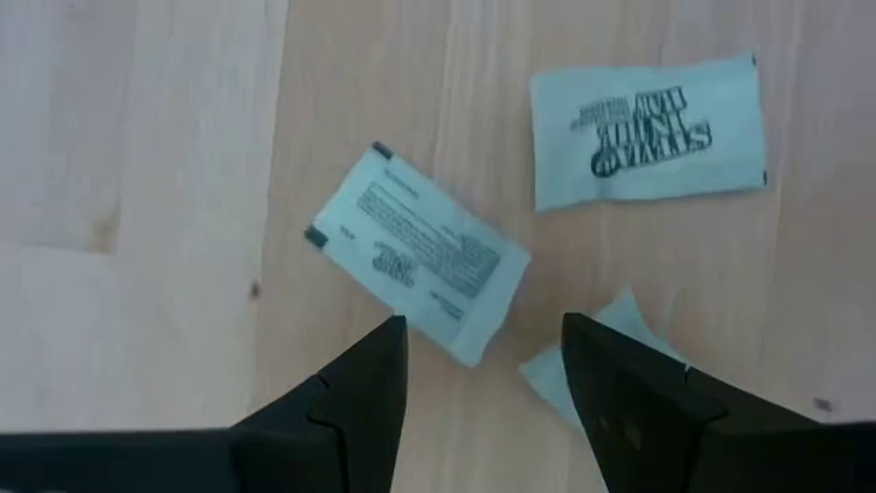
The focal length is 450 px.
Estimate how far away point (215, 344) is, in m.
0.133
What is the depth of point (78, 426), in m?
0.139
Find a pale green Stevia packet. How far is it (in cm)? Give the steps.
Location: (649, 132)
Edges: (535, 141), (761, 119)
Size in pixels = √((761 − 535)² + (141 − 119)²) = 227 px
Physical size ≈ 5.8 cm
Depth = focal length × physical size / size in pixels = 450 × 5.8 / 227 = 11.5 cm
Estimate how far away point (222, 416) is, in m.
0.134
